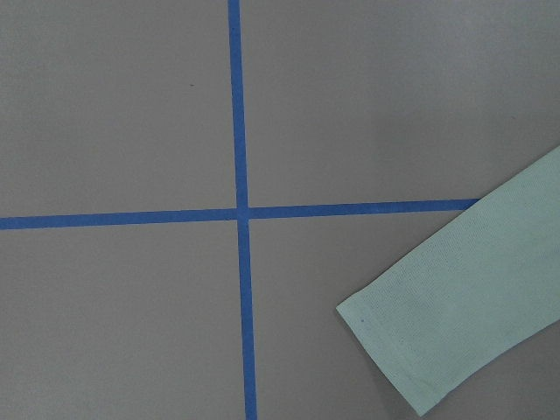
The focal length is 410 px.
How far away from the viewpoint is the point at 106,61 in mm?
342

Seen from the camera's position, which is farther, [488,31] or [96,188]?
[488,31]

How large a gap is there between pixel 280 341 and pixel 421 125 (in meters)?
0.229

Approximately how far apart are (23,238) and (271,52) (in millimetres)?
261

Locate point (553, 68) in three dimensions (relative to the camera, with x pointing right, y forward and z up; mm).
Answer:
(258, 382, 136)

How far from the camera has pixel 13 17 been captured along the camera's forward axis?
13.25 inches

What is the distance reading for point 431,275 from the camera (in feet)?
1.187

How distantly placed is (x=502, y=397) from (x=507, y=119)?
255mm

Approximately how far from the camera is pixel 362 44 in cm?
36.4

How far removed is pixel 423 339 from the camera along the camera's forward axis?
359mm

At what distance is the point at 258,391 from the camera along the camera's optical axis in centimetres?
34.9

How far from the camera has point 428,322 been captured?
0.360 metres

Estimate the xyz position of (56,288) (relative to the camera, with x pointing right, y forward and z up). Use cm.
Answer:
(-18.4, 33.4, -6.2)

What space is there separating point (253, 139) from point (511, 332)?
0.290 m

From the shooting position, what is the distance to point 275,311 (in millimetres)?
351

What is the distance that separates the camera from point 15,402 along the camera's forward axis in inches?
13.00

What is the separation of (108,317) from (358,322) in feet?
0.693

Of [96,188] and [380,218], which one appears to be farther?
[380,218]

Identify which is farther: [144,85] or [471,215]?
[471,215]

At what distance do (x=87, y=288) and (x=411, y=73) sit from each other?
33.8 centimetres

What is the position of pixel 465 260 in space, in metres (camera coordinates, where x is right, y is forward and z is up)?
(0.166, 0.366, -0.043)
